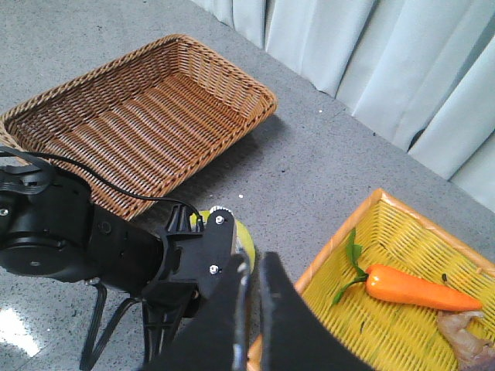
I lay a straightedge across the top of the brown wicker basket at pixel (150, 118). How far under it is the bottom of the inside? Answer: about 5.6 cm
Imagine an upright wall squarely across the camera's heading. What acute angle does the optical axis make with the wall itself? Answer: about 35 degrees
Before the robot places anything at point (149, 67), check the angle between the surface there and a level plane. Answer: about 67 degrees
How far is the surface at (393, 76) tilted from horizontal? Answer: about 85 degrees
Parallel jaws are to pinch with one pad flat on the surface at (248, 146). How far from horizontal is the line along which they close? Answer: about 90 degrees
